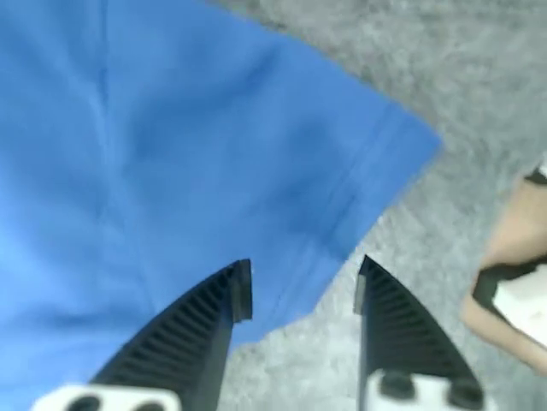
Q: quick check: the surface at (188, 114) or the surface at (449, 320) closer to cam?
A: The surface at (188, 114).
Q: Guess how far the surface at (466, 175) is from the lens.
A: Approx. 0.136 m.
Q: How far from the camera would you say the surface at (444, 204) is?
A: Approx. 0.140 m.
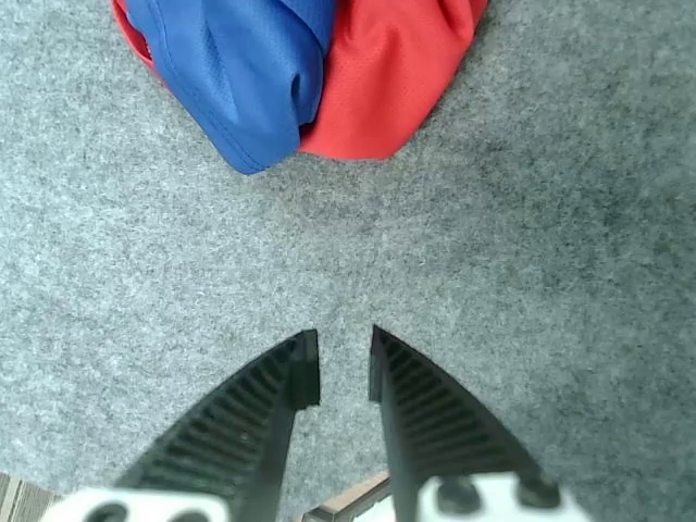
Q: Guess how far the surface at (46, 78) is from the lens.
A: Approx. 0.230 m.
Q: How far from the camera would you say the surface at (309, 349) is?
A: Approx. 0.128 m.
